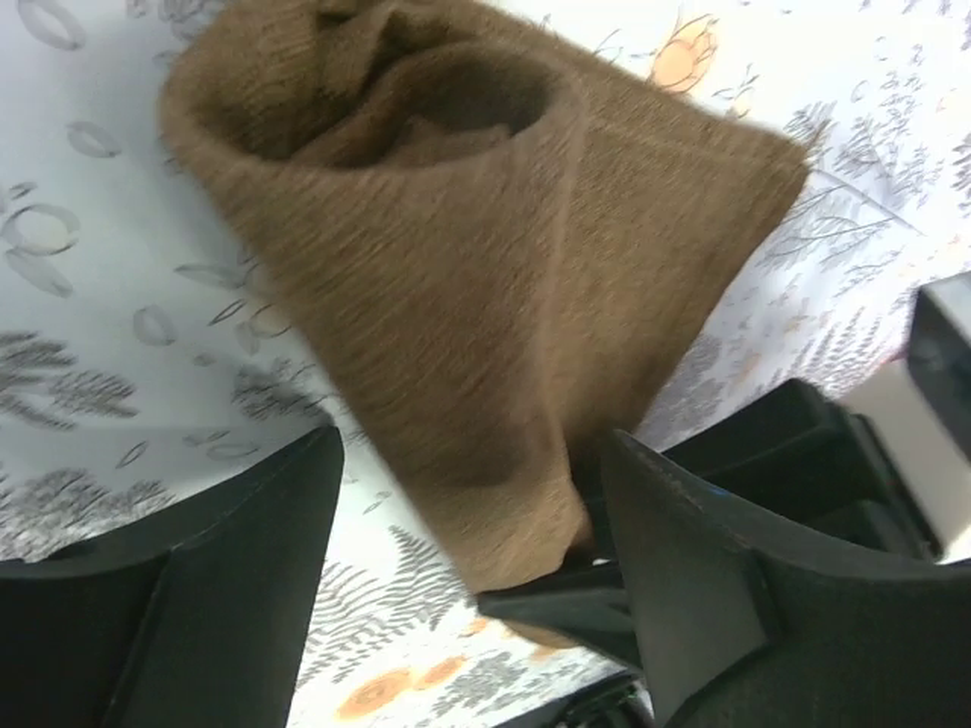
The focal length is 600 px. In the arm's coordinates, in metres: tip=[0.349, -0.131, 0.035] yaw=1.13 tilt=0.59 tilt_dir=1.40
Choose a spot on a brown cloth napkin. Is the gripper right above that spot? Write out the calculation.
Brown cloth napkin: at (501, 231)
Where the gripper would land: (468, 441)
Error right in the image ≈ -0.004 m
Error up in the image ≈ 0.067 m
Image right, in the arm's axes = (cos(yaw), sin(yaw)) = (cos(1.13), sin(1.13)) = (0.427, 0.904)
Image up, in the arm's axes = (-sin(yaw), cos(yaw)) = (-0.904, 0.427)
Move = error right × image right + error up × image up = -0.004 × (0.427, 0.904) + 0.067 × (-0.904, 0.427) = (-0.062, 0.025) m
Target = tip + move = (0.349, -0.131) + (-0.062, 0.025) = (0.287, -0.106) m
Distance to move = √((-0.062)² + 0.025²) = 0.067 m
Lined up (within 0.02 m)? 0.067 ≥ 0.02, so no
